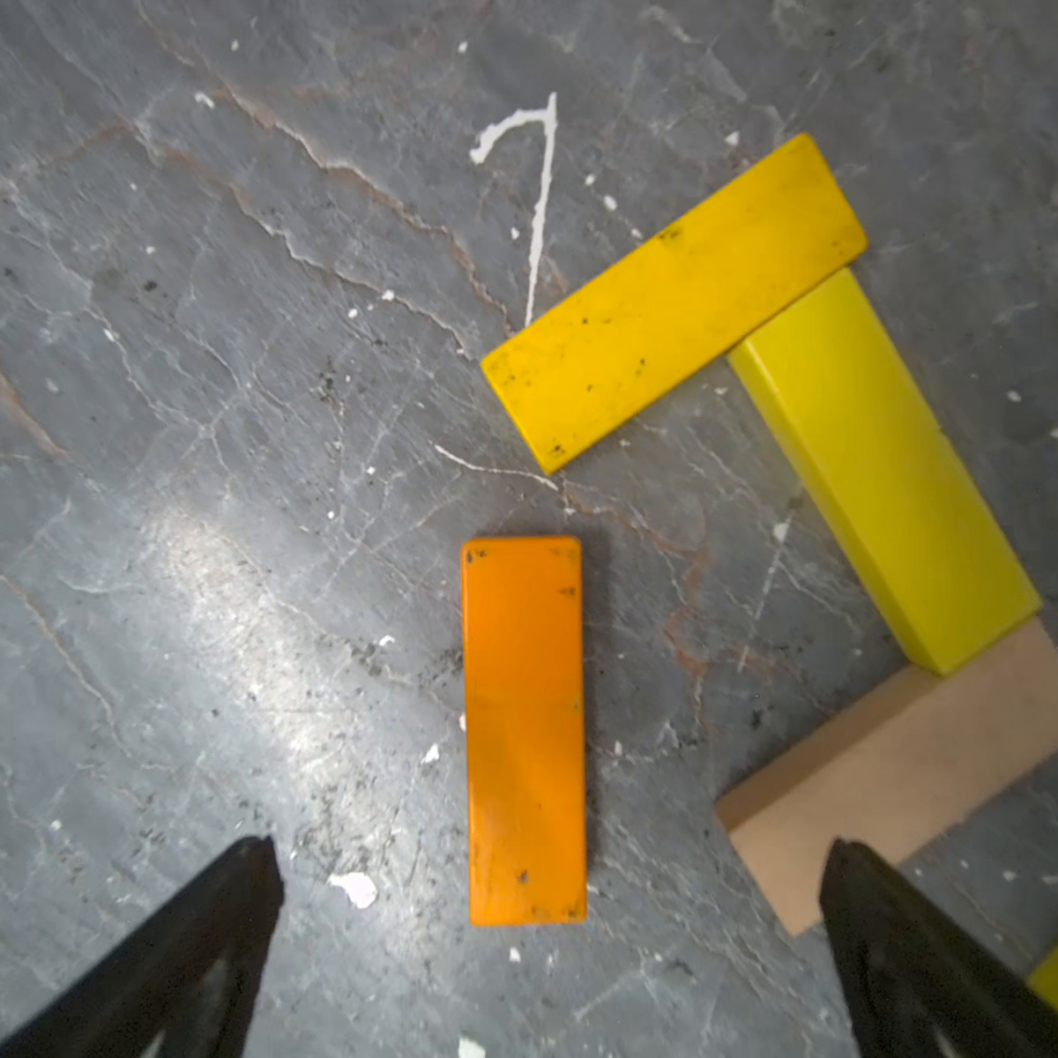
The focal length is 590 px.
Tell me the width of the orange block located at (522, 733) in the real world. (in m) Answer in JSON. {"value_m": 0.027}
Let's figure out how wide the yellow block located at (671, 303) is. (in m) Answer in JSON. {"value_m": 0.029}
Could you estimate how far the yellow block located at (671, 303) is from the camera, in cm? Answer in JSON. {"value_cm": 13.3}
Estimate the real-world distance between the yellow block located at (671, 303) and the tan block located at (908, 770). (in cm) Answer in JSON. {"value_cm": 11.6}
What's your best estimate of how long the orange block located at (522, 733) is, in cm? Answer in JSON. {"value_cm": 8.5}
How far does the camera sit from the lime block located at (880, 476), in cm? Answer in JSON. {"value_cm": 13.7}
